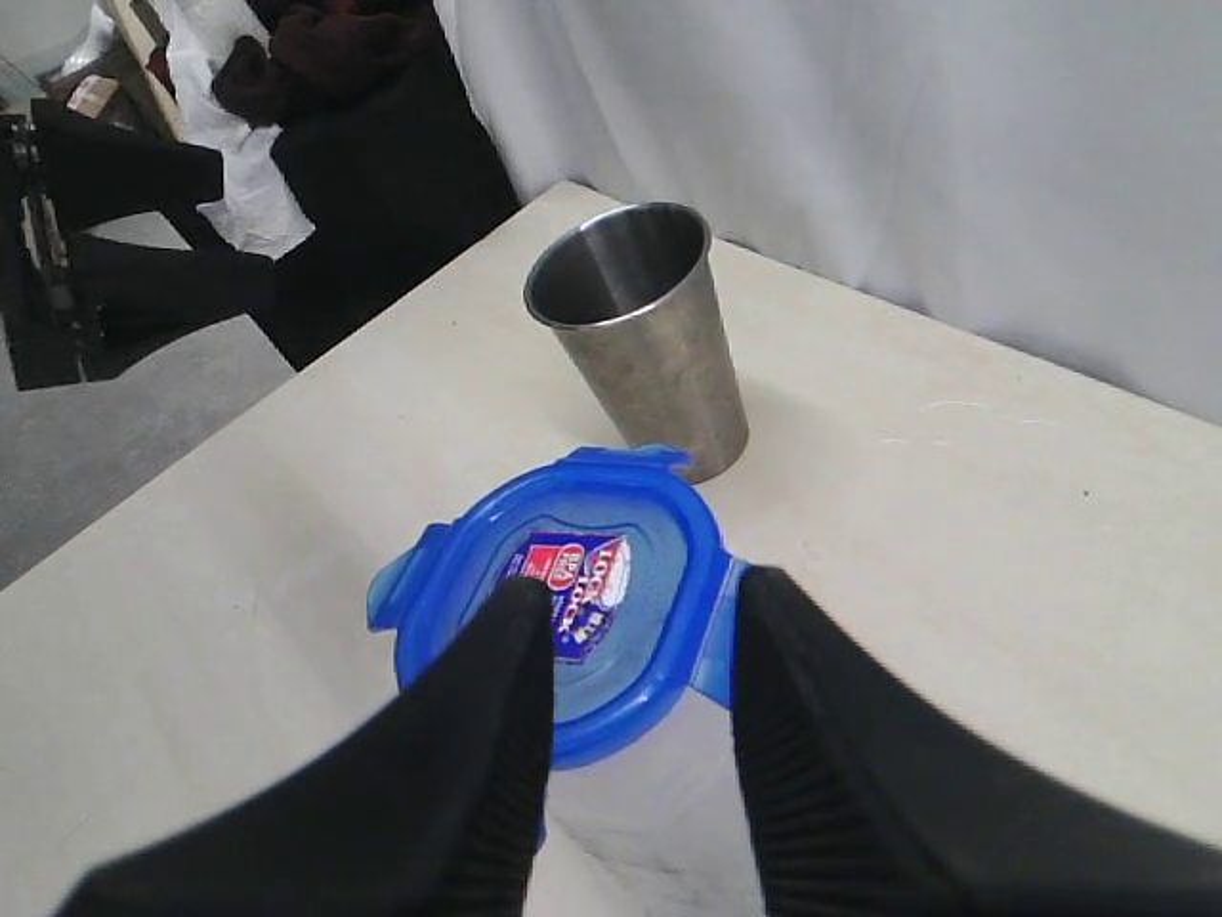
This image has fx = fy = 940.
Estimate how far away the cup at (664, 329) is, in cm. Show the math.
Physical span ≈ 14.0 cm
Opposite edges: (586, 224), (748, 441)
Span in pixels = √((748 − 586)² + (441 − 224)²) = 271 px
Distance from the camera = focal length × physical span ÷ span in pixels = 940 × 14.0 ÷ 271 = 48.6 cm
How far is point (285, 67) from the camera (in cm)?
73.0
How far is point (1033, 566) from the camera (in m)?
0.39
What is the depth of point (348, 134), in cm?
71.8
